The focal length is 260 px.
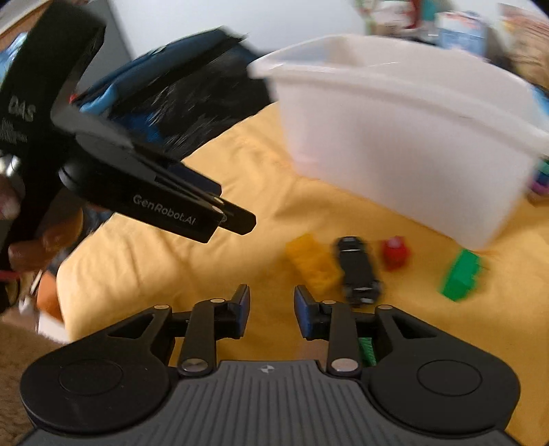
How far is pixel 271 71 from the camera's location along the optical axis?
0.628 ft

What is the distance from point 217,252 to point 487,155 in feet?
0.83

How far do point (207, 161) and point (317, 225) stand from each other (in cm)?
20.3

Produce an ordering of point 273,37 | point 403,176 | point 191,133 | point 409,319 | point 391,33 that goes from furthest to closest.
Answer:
point 273,37 > point 191,133 > point 391,33 > point 403,176 > point 409,319

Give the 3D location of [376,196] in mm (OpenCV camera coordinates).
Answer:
(105, -36, 244)

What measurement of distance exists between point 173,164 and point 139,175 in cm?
9.5

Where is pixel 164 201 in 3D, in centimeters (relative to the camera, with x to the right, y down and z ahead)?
(-4.9, -1.4, 11.0)

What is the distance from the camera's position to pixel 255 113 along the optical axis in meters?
0.73

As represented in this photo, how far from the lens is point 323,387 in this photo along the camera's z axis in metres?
0.05

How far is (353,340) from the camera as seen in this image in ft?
0.23

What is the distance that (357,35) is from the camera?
25.4cm

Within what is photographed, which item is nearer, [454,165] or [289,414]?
[289,414]

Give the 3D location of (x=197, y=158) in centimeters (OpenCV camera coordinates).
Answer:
(-11.7, -11.2, 37.3)

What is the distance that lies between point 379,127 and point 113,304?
12.22 inches

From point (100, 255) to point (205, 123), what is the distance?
1.797ft

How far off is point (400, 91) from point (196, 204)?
0.15m

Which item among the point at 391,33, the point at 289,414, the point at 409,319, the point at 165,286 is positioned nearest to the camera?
the point at 289,414

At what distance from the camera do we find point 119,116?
390mm

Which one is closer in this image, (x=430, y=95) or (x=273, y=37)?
(x=430, y=95)

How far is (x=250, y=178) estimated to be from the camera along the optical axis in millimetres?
316

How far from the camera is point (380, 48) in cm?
24.6

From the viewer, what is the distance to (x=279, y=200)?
28.2 centimetres

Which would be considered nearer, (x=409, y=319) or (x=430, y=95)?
(x=409, y=319)
